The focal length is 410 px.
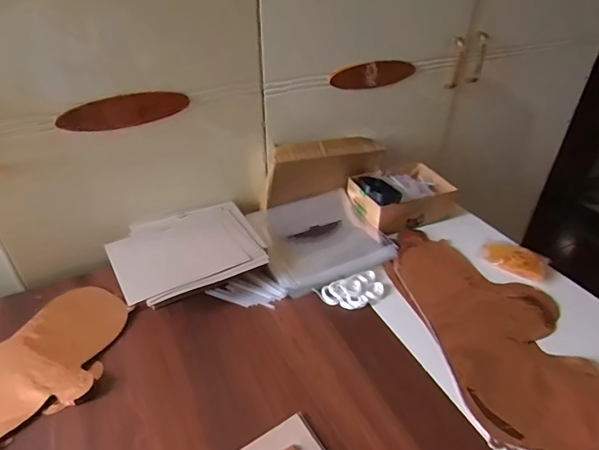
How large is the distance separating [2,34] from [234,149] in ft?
2.299

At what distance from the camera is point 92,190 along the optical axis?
85.8cm

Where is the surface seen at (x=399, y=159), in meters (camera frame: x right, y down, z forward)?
(0.288, -0.189, 1.185)

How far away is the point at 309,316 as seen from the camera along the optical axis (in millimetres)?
637

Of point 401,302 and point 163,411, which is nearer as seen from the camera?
point 163,411

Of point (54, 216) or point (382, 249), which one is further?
point (54, 216)

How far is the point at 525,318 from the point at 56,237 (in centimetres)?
87.8

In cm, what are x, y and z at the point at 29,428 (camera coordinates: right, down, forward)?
(-32.1, 24.2, 48.9)

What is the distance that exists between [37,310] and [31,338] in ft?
0.203

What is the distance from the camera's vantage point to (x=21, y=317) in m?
0.633

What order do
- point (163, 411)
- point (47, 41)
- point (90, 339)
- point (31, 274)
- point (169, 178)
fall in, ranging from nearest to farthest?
1. point (163, 411)
2. point (90, 339)
3. point (31, 274)
4. point (169, 178)
5. point (47, 41)

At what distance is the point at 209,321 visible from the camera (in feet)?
2.057

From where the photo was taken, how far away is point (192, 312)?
2.099 ft

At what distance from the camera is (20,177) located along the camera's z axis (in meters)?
0.767

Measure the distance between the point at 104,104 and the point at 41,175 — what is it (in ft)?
0.977

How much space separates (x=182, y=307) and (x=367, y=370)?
0.980 feet

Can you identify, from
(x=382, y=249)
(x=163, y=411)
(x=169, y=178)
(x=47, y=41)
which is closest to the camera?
(x=163, y=411)

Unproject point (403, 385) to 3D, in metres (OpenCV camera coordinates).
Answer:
(0.137, 0.211, 0.539)

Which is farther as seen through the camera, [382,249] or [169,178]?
[169,178]

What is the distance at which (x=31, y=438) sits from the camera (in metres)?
0.479

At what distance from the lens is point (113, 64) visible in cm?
125.7

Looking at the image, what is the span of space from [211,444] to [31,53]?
1.154 meters

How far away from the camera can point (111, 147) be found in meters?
0.868
